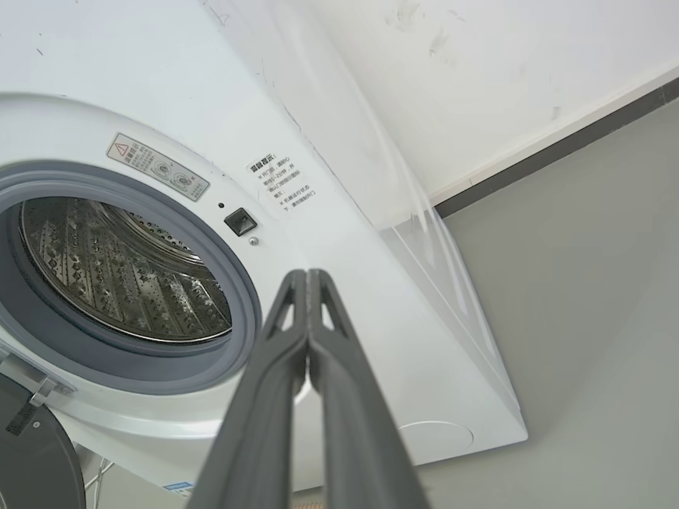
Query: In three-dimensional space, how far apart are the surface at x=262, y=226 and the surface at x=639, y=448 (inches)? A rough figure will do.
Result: It's about 20 in.
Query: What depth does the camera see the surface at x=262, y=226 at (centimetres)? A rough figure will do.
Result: Around 34 cm.
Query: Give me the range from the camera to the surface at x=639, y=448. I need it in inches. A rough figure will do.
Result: About 18 in.
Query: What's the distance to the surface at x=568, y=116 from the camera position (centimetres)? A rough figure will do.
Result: The camera is 85 cm from the surface at x=568, y=116.
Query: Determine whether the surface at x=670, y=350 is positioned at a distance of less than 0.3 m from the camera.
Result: No.
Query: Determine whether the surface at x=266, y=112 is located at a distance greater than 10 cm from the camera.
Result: Yes.
